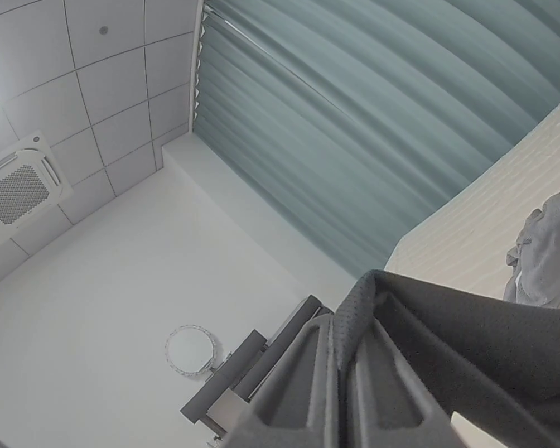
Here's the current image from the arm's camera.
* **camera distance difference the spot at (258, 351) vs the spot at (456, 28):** 1.62 m
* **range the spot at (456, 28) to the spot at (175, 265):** 3.26 m
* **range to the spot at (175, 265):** 3.18 m
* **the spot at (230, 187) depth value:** 3.31 m
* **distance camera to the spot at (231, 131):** 2.96 m
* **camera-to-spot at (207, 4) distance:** 2.07 m
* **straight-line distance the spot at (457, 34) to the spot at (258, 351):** 2.89 m
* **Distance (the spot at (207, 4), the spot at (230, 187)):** 1.91 m
